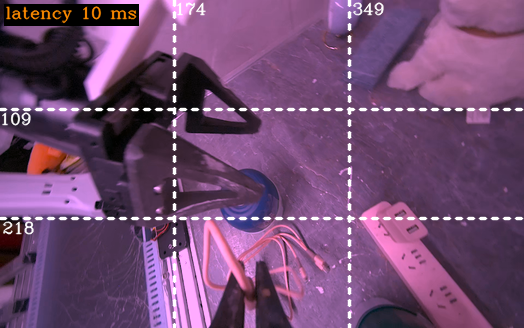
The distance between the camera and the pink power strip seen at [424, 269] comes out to 0.231m.
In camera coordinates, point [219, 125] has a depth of 0.175m.
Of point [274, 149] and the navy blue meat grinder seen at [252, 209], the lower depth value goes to the navy blue meat grinder seen at [252, 209].
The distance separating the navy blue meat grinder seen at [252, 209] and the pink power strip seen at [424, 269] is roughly 0.228m.
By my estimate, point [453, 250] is 0.248m from the camera.
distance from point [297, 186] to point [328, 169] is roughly 0.064m
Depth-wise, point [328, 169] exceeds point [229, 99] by 0.175m.
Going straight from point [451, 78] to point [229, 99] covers 0.332m.
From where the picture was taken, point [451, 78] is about 0.266m away.
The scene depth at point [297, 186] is 0.344m.
